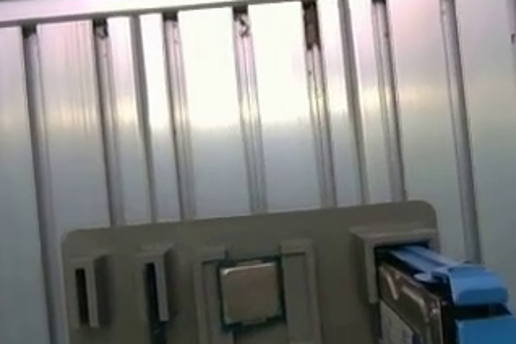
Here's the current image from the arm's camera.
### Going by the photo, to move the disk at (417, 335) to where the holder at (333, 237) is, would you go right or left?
left

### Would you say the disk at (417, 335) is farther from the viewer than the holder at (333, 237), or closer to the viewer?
closer

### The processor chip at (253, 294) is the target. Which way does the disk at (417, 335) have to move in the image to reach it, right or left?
left

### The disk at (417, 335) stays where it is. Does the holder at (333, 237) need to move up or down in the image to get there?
down

